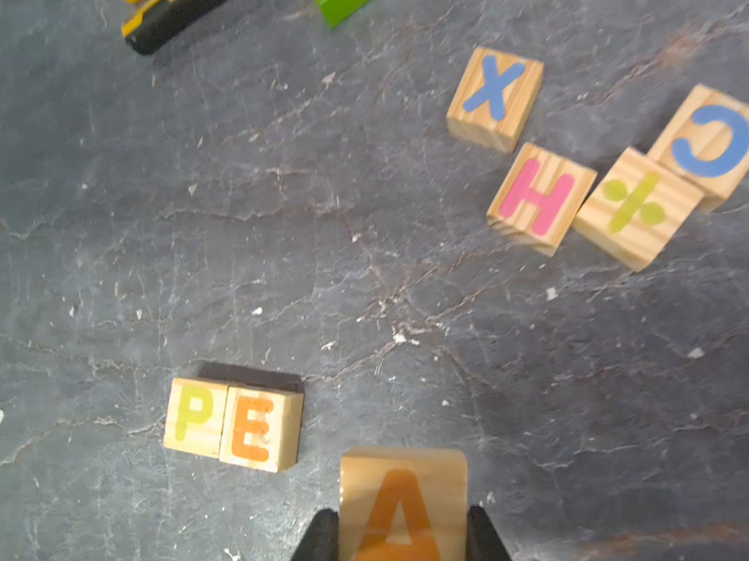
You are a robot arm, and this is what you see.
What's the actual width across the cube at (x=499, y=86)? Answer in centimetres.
3.1 centimetres.
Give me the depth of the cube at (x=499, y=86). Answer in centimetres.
15.6 centimetres.
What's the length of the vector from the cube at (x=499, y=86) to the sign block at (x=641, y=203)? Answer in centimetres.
7.0 centimetres.
